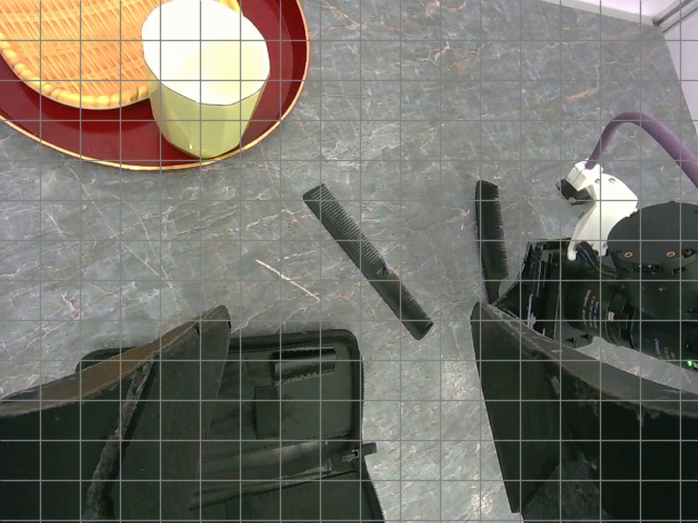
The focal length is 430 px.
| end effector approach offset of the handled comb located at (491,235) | 0.258 metres. |
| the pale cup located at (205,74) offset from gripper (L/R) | 0.099 metres left. |
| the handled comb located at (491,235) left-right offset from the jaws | 0.159 metres right. |
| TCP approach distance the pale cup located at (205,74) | 0.200 metres. |
